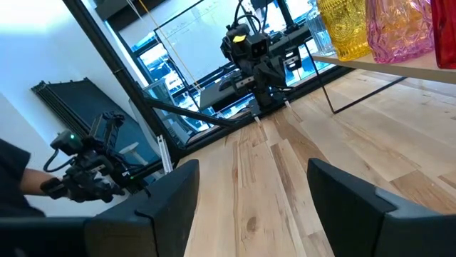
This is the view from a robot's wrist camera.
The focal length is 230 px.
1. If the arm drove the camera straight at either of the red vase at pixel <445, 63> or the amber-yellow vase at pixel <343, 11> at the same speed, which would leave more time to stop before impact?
the amber-yellow vase
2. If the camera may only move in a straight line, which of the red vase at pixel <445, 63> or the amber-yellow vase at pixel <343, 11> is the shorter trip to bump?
the red vase
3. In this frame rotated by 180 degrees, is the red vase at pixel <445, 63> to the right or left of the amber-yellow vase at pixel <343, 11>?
left
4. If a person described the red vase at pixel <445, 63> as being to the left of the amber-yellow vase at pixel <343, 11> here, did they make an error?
yes
